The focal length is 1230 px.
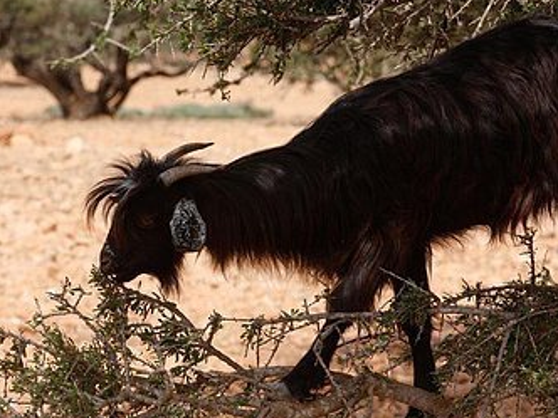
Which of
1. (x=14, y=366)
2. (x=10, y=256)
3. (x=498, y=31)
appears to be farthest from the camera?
(x=10, y=256)

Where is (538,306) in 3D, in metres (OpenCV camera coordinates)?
(0.70, 0.26, 3.35)

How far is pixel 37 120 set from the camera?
22.0m

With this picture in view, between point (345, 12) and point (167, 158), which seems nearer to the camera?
point (167, 158)

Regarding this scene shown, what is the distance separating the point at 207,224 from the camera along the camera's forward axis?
3.34m

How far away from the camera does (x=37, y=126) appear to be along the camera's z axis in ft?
62.3

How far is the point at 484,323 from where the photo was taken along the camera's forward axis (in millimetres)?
3331

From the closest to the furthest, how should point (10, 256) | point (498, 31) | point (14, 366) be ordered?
point (14, 366) → point (498, 31) → point (10, 256)

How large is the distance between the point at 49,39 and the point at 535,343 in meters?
19.3

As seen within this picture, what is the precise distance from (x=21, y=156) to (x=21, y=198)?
2.56 meters

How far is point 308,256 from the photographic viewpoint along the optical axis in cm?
352

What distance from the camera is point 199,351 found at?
325cm

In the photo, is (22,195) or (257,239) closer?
(257,239)

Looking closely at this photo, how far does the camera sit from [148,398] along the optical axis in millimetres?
3056

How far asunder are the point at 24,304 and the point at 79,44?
13888 millimetres

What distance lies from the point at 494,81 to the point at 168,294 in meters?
1.12

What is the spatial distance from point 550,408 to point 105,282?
1208 millimetres

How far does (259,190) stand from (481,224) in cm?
74

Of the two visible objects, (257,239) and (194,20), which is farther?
(194,20)

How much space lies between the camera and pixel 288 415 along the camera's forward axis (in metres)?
3.30

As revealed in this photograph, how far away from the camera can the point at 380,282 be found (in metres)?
3.52

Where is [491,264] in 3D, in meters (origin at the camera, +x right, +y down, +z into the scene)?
(1.66, 0.43, 9.70)

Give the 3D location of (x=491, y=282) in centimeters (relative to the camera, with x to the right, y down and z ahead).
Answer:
(159, 55, 931)
